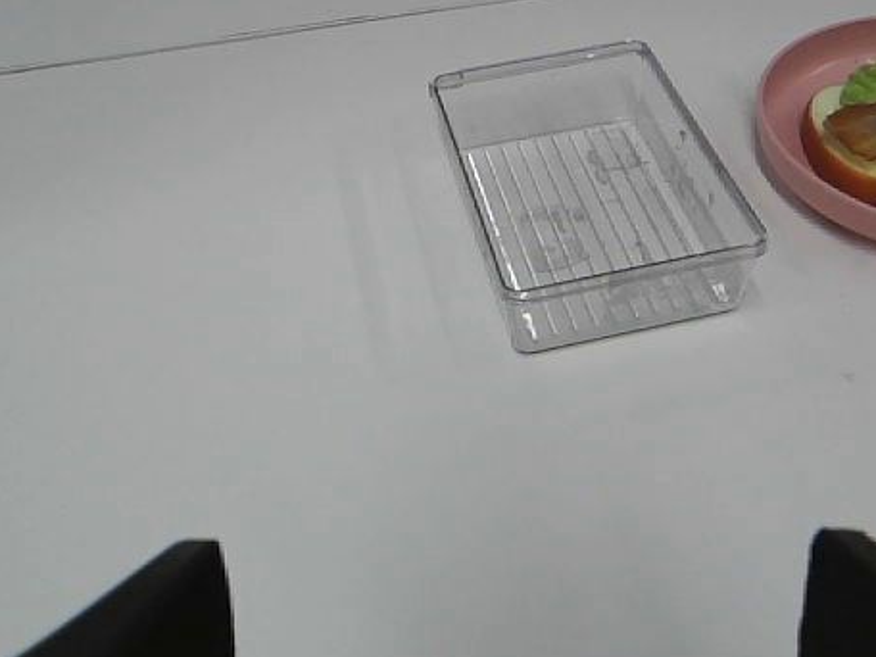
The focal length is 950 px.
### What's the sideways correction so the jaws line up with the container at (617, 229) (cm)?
right: 6.5 centimeters

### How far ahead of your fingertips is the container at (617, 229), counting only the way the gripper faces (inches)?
16.7 inches

